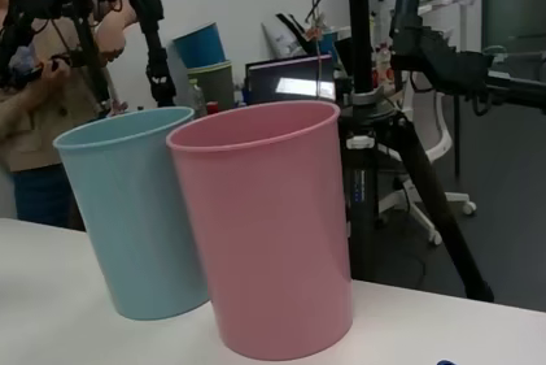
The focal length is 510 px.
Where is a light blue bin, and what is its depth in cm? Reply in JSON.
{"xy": [126, 188], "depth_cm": 53.8}
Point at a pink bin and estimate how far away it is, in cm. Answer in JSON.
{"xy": [267, 205], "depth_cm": 42.7}
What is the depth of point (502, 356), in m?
0.445
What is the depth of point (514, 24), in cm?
474.6
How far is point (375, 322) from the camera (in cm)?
52.3
